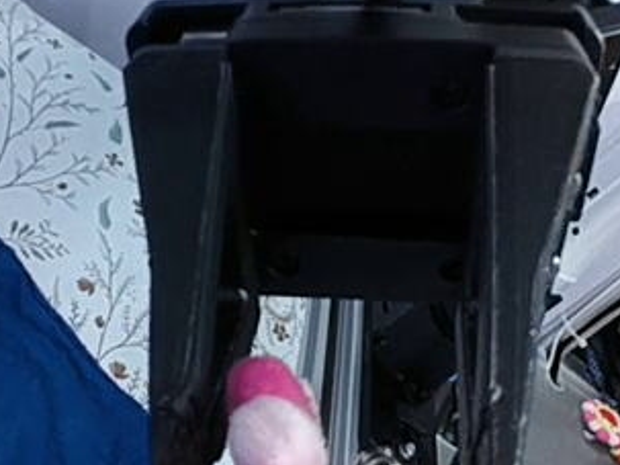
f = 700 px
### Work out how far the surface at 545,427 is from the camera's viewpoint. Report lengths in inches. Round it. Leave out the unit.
26

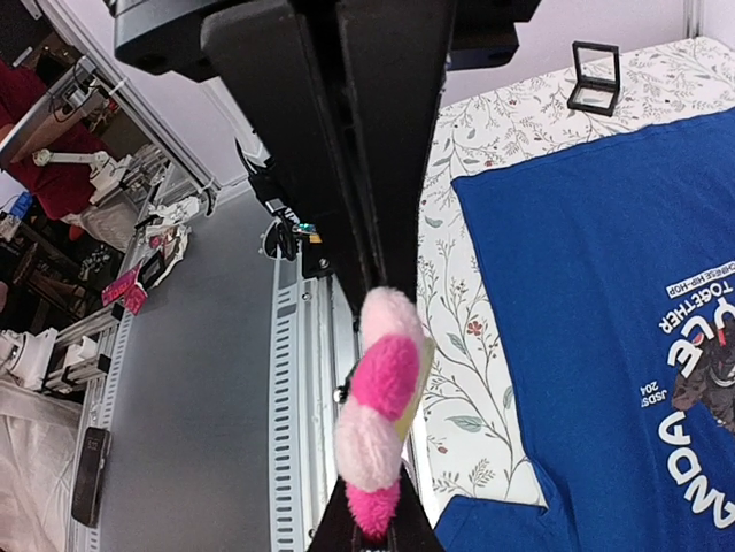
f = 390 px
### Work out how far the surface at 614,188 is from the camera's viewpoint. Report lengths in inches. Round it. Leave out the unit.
15

